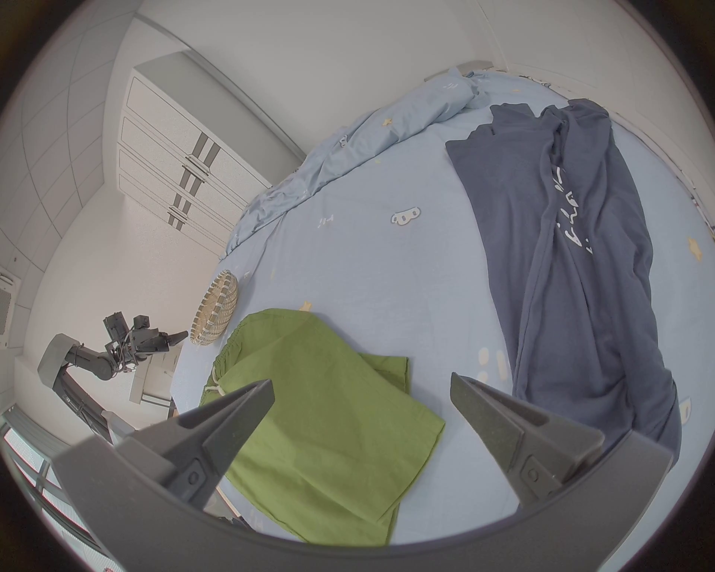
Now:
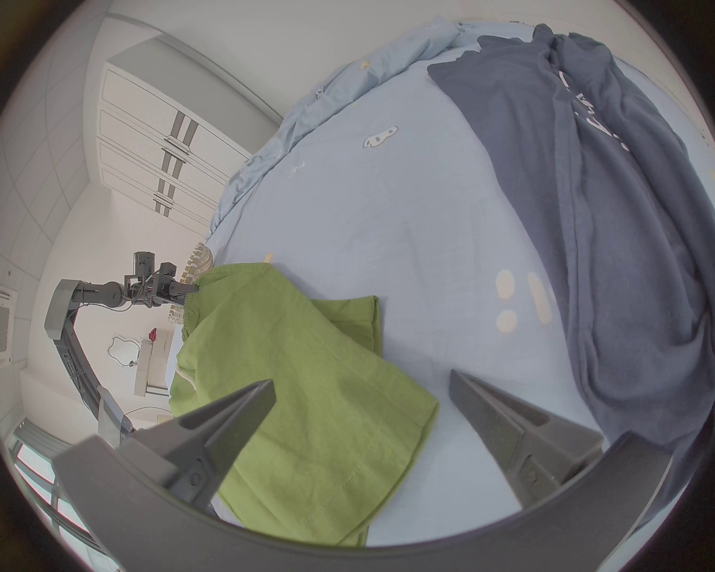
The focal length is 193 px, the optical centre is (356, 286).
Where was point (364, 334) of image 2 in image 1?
[399, 381]
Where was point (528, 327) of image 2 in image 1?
[494, 382]
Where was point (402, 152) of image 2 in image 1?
[424, 239]
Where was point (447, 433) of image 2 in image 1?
[447, 438]
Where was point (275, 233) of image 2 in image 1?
[312, 284]
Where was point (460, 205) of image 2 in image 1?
[463, 299]
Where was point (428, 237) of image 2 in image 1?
[440, 319]
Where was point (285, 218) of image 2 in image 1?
[321, 272]
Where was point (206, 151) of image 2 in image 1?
[226, 174]
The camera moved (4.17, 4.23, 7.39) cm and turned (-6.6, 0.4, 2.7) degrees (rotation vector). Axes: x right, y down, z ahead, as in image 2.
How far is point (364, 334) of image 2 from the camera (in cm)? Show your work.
In image 1: (399, 381)
Lens distortion: too large to triangulate
Estimated depth ≈ 12.1 cm
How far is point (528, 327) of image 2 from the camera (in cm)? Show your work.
In image 1: (494, 382)
Lens distortion: too large to triangulate
Estimated depth ≈ 7.2 cm
